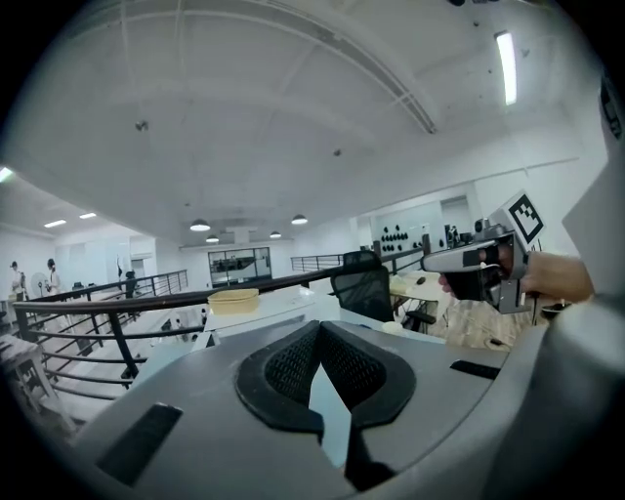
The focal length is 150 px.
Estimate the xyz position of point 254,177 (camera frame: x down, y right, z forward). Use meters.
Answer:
(-1.827, -1.571, 3.435)

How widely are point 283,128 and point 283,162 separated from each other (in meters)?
0.930

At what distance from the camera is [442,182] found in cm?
227.9

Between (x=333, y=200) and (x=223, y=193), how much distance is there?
10.515ft

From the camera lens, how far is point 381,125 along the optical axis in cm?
232.6

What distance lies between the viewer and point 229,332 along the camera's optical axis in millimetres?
334

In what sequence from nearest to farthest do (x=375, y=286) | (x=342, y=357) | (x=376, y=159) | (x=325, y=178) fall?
(x=342, y=357)
(x=375, y=286)
(x=376, y=159)
(x=325, y=178)

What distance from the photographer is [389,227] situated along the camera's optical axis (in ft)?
16.815

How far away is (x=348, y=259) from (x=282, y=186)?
3620 mm

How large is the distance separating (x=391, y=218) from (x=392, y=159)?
2.548 m

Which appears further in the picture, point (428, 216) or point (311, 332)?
point (428, 216)

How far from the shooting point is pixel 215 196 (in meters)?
3.668

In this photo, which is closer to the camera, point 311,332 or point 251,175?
point 311,332

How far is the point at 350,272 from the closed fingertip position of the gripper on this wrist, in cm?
108.1

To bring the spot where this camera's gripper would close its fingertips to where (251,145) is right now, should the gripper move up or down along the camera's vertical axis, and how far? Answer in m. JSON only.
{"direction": "up", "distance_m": 2.126}

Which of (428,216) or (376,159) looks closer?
(376,159)

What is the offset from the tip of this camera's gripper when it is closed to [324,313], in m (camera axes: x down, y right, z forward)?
(0.177, 0.024, 0.379)

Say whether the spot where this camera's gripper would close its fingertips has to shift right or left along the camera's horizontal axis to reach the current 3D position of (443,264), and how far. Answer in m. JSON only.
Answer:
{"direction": "right", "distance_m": 0.161}

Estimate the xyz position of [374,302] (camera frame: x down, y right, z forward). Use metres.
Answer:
(0.439, 0.477, 1.111)

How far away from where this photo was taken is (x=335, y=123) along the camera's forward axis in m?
2.291

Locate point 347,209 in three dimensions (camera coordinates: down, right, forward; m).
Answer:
(-1.065, 0.870, 3.942)

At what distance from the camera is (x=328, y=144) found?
9.209 ft

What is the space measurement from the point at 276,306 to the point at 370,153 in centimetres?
401.1

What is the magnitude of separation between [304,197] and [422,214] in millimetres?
3988

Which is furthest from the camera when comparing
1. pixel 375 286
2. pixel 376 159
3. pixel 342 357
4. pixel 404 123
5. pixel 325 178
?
pixel 325 178

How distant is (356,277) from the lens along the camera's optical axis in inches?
45.07

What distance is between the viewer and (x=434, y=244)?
13.167 feet
